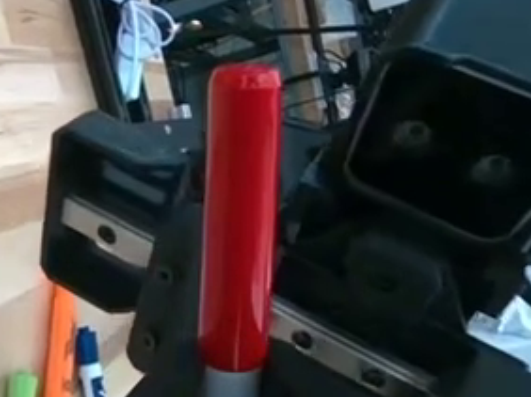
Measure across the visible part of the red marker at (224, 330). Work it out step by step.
Physical size ≈ 1.1 cm
Edge pixels: (200, 330), (268, 332)
Size in pixels = √((268 - 200)² + (332 - 330)²) = 68 px
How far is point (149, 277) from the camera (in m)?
0.159
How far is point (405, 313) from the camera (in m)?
0.149
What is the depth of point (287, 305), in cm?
15.9
